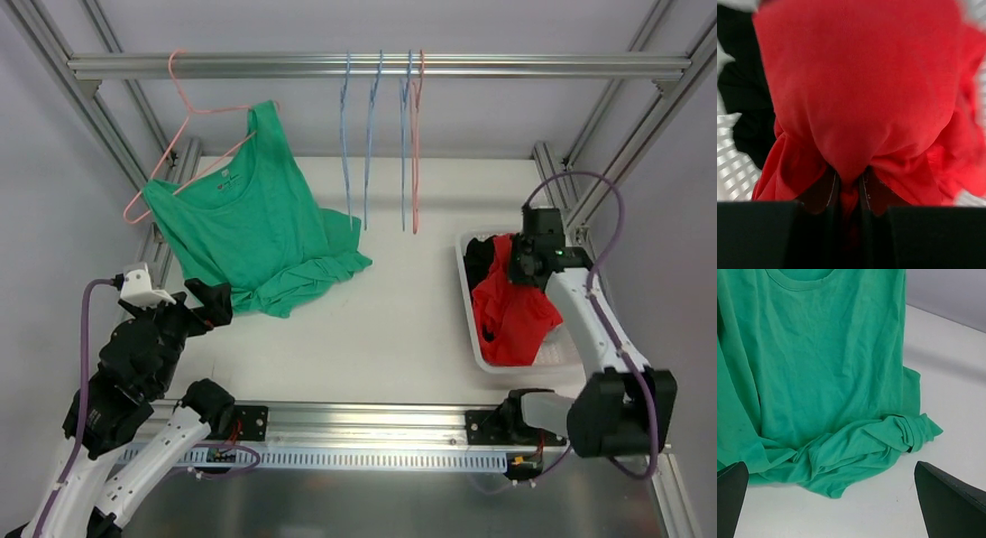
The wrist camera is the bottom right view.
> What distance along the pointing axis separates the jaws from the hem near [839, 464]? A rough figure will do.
~6in
